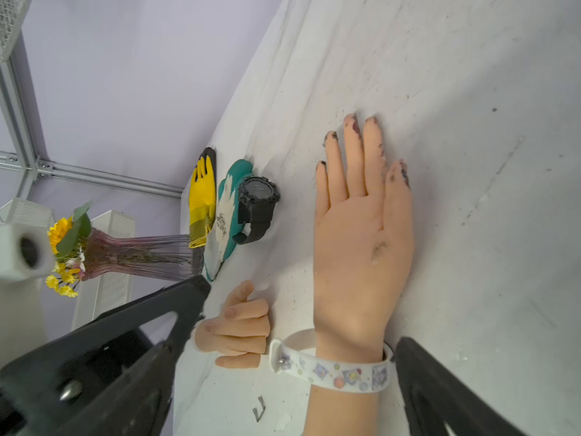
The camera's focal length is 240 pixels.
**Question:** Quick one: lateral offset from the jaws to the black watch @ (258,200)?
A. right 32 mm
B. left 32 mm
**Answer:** B. left 32 mm

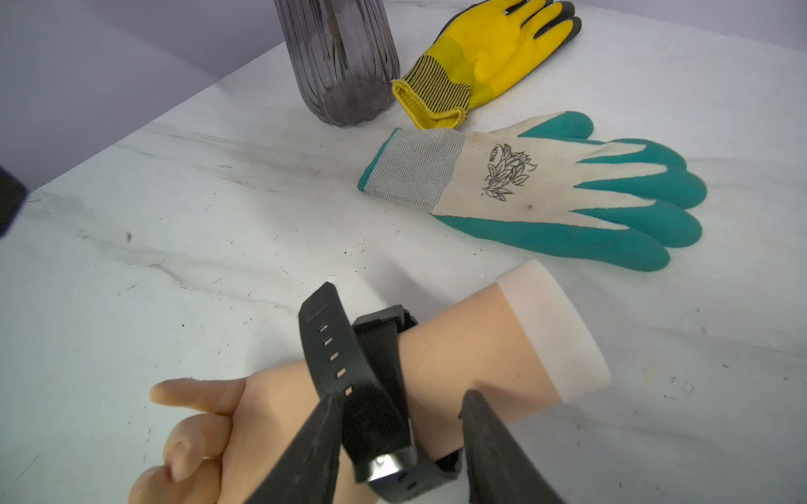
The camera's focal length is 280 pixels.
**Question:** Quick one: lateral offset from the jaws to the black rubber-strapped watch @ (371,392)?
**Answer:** left 10 mm

